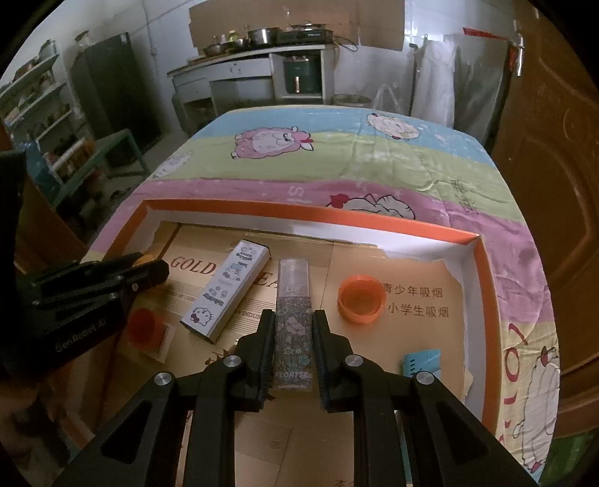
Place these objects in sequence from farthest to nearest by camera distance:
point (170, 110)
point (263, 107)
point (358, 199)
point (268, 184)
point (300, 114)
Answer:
point (170, 110), point (263, 107), point (300, 114), point (268, 184), point (358, 199)

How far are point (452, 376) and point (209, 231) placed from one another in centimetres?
21.7

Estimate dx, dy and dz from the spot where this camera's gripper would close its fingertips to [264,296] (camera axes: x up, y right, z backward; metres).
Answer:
(0.010, -0.022, -0.023)

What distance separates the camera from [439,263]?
151 millimetres

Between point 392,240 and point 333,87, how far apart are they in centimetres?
176.7

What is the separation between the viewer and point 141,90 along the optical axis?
159.0cm

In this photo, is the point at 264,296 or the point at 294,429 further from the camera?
the point at 264,296

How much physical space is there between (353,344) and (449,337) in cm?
6.6

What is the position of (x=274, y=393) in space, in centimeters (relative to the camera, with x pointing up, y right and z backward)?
(-7.7, -1.2, -11.4)

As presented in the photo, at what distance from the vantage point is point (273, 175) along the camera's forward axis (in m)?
0.242

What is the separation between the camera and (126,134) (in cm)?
98.4

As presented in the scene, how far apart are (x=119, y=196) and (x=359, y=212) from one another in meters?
1.728

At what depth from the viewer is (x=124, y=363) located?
0.411ft

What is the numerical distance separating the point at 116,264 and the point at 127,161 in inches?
96.76

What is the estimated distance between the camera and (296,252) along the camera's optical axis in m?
0.171

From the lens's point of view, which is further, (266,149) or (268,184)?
(266,149)

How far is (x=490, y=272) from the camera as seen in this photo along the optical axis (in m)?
0.111

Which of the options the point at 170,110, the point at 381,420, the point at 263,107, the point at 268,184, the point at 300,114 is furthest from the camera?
the point at 170,110

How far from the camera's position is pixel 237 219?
7.18 inches

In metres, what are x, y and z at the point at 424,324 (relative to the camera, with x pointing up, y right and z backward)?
(-0.044, 0.083, -0.128)

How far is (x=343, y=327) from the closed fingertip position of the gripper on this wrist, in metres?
0.030

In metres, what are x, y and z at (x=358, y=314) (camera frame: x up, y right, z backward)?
(-0.033, 0.036, -0.127)

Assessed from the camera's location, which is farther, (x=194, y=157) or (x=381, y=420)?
(x=194, y=157)

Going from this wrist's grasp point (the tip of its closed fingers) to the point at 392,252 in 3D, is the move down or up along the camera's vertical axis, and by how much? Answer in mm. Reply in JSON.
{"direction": "up", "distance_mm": 39}

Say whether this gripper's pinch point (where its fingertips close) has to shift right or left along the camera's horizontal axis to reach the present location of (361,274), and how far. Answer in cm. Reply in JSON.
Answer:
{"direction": "right", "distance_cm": 4.2}

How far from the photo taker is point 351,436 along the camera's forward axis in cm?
9.6

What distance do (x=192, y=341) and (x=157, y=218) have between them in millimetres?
140
